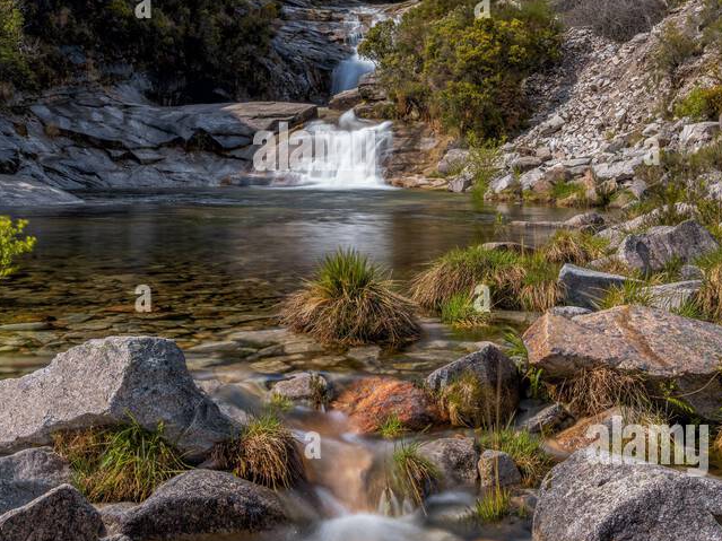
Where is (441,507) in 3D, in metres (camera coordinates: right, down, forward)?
(0.56, 1.70, 5.44)

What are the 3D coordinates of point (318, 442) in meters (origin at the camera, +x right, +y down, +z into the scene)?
(-0.37, 1.40, 6.08)

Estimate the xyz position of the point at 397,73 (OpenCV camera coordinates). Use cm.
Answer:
(187, -1051, 3765)

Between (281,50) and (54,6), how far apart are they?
54.8 feet

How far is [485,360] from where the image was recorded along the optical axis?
6912 millimetres

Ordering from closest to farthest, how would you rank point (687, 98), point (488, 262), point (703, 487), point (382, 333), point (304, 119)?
1. point (703, 487)
2. point (382, 333)
3. point (488, 262)
4. point (687, 98)
5. point (304, 119)

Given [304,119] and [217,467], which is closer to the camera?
[217,467]

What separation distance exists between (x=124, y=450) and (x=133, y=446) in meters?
0.08

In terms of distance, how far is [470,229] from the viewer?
1752 cm

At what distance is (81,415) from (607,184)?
61.1ft

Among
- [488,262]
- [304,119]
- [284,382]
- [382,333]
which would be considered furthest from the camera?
[304,119]

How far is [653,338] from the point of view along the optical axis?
22.3ft

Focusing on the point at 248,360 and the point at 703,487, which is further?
the point at 248,360

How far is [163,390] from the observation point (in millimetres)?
5838

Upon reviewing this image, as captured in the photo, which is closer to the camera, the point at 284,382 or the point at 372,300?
the point at 284,382

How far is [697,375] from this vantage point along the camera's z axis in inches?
256

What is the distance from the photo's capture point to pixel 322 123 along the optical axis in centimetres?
3717

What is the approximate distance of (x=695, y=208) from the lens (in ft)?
45.2

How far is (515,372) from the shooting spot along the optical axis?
7.11 m

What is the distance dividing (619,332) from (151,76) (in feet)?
128

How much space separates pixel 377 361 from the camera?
789 centimetres

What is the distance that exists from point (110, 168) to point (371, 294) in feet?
87.1

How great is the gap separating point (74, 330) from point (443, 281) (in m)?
5.00
